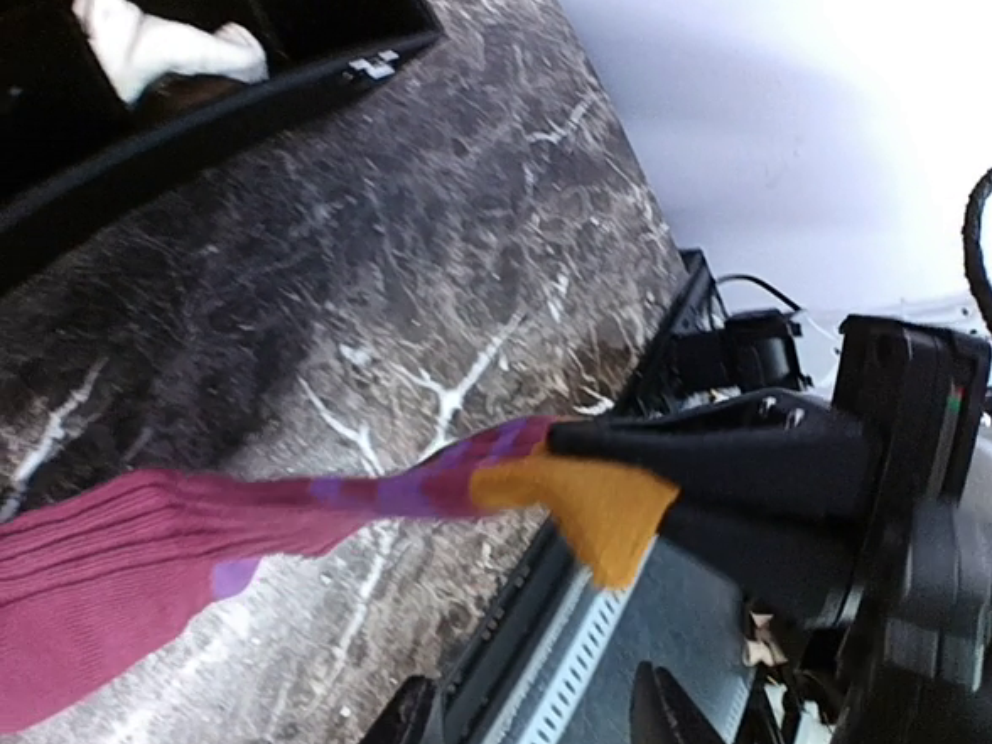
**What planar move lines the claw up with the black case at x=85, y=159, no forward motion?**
Left 0.135 m, up 0.095 m.

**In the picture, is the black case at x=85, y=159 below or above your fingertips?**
Above.

